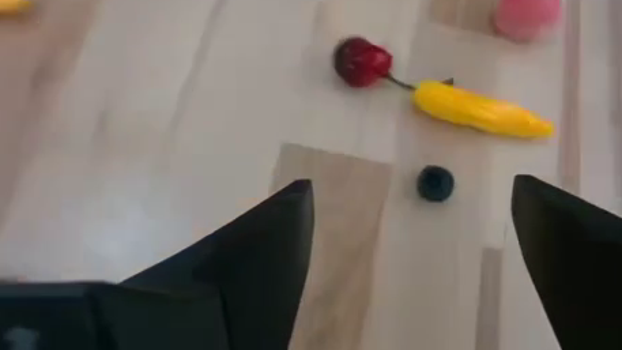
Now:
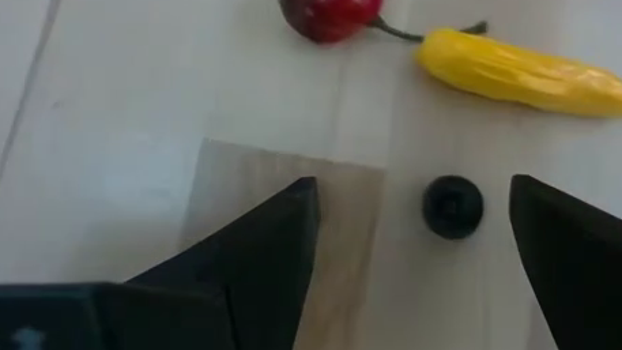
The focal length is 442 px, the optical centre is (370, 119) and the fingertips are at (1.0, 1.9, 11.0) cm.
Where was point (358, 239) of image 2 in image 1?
[375, 203]
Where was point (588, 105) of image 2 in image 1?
[514, 129]
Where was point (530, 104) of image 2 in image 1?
[478, 128]
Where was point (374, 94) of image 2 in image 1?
[386, 118]
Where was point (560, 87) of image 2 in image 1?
[495, 117]
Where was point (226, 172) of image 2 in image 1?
[296, 162]
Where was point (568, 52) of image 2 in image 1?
[504, 99]
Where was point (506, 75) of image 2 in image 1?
[465, 111]
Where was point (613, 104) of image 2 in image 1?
[529, 129]
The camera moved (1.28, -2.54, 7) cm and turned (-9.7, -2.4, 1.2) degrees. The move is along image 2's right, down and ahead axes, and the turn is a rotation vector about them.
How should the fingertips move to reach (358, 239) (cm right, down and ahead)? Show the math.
Match in image 1: (375, 203)
Lens distortion: small
Corrected for the turn = (375, 203) rotated by (9.7, 2.4, -1.2) degrees = (394, 127)
Disparity in y = 127 - 239 = -112 px
Pixels from centre = 127 - 119 = 8 px
Depth = (focal length * move down - pixels from centre * move ahead) / disparity = (442 * (-2.54) - 8 * 7) / (-112) = (-1122.68 - 56) / (-112) = -1178.68 / (-112) = 10.5 cm
Right of the camera = (x - centre x) * depth / focal length = (358 - 370) * 10.5 / 442 = -0.3 cm
Down from the camera = (y - centre y) * depth / focal length = (239 - 119) * 10.5 / 442 = 2.9 cm
Offset = (right, down, depth) - fingertips = (-0.3, 2.9, 10.5) - (1.0, 1.9, 11.0) = (-1.3, 1.0, -0.5) cm
If I closed now, would that point be between the fingertips? yes
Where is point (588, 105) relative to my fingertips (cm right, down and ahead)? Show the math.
Match in image 1: (514, 129)
Lens distortion: small
Corrected for the turn = (514, 129) rotated by (9.7, 2.4, -1.2) degrees = (536, 50)
Disparity in y = 50 - 105 = -55 px
Pixels from centre = 50 - 119 = -69 px
Depth = (focal length * move down - pixels from centre * move ahead) / disparity = (442 * (-2.54) - (-69) * 7) / (-55) = (-1122.68 - (-483)) / (-55) = -639.68 / (-55) = 11.6 cm
Right of the camera = (x - centre x) * depth / focal length = (588 - 370) * 11.6 / 442 = 5.7 cm
Down from the camera = (y - centre y) * depth / focal length = (105 - 119) * 11.6 / 442 = -0.4 cm
Offset = (right, down, depth) - fingertips = (5.7, -0.4, 11.6) - (1.0, 1.9, 11.0) = (4.7, -2.3, 0.6) cm
If I closed now, would that point be between the fingertips? no
